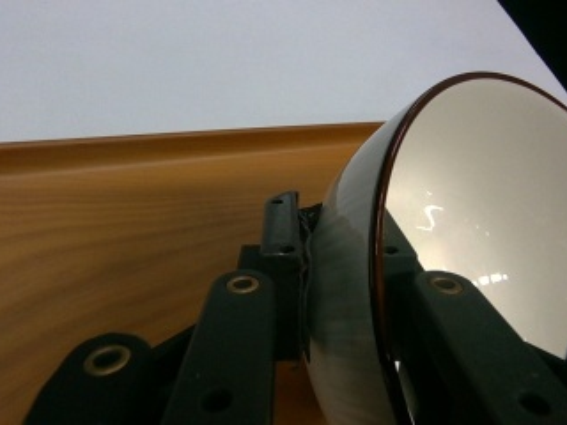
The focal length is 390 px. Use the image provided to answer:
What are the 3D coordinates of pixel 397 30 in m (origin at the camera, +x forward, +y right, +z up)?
(0.344, 0.103, 0.163)

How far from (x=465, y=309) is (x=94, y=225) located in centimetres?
14.1

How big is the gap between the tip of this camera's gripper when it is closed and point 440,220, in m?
0.089

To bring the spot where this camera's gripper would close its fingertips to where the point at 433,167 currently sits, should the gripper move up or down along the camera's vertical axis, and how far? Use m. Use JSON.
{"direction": "up", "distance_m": 0.021}

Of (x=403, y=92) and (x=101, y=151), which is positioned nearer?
(x=101, y=151)

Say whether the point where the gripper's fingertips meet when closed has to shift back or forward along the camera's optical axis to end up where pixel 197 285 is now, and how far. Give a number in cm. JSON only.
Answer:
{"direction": "forward", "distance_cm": 5.0}

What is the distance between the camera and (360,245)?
81mm

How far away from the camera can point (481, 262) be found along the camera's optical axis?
17.6cm

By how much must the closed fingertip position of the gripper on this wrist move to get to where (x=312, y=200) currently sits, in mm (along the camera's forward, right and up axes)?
(96, 5, 8)

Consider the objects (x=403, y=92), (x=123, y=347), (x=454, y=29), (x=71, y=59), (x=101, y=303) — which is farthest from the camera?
(x=454, y=29)

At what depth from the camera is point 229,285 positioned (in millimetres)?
72

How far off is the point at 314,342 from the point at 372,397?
0.021 meters

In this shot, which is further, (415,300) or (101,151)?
(101,151)

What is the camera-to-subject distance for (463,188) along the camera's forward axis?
0.562 feet

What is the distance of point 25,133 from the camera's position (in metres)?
0.163

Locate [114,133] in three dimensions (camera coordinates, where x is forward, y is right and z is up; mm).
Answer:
(181, -79, 37)

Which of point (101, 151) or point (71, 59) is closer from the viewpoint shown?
point (101, 151)

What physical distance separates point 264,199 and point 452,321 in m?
0.141

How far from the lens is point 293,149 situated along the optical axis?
220mm

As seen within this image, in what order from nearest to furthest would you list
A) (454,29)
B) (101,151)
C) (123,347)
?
(123,347)
(101,151)
(454,29)

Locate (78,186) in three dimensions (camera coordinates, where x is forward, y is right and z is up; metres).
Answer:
(0.160, -0.085, 0.011)

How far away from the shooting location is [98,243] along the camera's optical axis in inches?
6.03

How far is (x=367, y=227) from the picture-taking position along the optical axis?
0.265ft

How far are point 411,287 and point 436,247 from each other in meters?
0.114

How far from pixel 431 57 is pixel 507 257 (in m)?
0.239

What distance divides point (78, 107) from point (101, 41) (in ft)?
0.155

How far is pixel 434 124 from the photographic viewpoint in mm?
146
